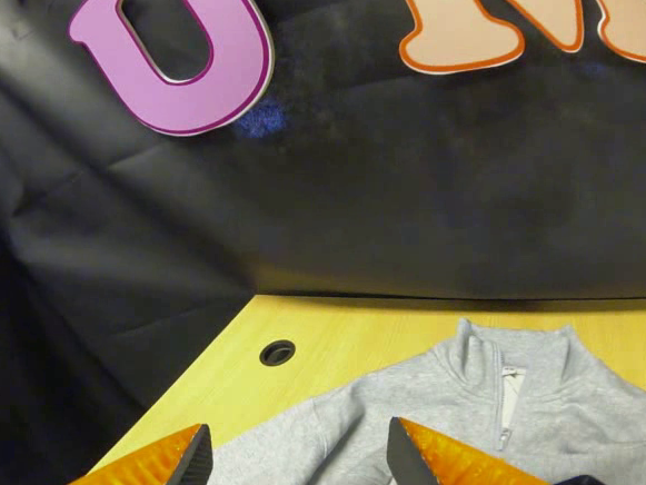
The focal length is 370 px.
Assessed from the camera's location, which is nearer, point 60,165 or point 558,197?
point 558,197

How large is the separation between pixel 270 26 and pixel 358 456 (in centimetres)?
50.6

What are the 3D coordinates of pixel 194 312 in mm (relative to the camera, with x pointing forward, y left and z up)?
(609, 235, -141)

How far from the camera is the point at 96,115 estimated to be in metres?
0.401

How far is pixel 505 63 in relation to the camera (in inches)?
10.65

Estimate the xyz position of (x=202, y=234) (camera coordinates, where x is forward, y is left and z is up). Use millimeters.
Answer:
(512, 178, 17)

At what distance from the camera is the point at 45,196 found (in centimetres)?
46.1

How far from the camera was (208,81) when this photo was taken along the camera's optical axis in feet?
1.150

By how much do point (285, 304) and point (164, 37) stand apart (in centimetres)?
51.0

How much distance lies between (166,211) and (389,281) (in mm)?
342

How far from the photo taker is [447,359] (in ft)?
1.206

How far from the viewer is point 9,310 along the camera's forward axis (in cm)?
52.7

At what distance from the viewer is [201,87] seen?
0.357 metres

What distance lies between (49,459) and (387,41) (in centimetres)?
113.5

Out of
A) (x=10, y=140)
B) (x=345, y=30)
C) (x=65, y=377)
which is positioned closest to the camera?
(x=345, y=30)

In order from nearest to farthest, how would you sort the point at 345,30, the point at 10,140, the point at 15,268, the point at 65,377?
1. the point at 345,30
2. the point at 10,140
3. the point at 15,268
4. the point at 65,377

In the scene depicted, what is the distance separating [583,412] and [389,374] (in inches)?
8.77

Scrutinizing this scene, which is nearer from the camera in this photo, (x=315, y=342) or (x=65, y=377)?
(x=315, y=342)

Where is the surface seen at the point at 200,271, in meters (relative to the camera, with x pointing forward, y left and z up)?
(0.563, 0.201, -0.053)

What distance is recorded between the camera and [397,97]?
328mm

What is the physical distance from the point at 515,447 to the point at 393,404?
14.8 cm

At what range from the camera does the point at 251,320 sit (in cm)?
59.2

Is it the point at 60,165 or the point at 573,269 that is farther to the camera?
the point at 60,165
